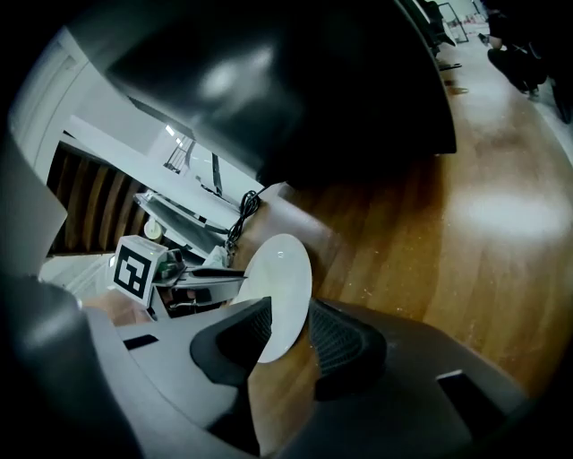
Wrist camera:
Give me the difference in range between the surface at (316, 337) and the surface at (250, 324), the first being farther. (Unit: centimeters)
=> 2.2 centimeters
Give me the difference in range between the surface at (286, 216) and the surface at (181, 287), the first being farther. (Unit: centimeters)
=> 10.3 centimeters
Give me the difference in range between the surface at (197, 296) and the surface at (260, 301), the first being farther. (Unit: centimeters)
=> 6.7 centimeters
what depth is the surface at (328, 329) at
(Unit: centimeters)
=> 8.6 centimeters
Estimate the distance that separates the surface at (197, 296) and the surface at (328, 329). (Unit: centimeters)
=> 17.8 centimeters
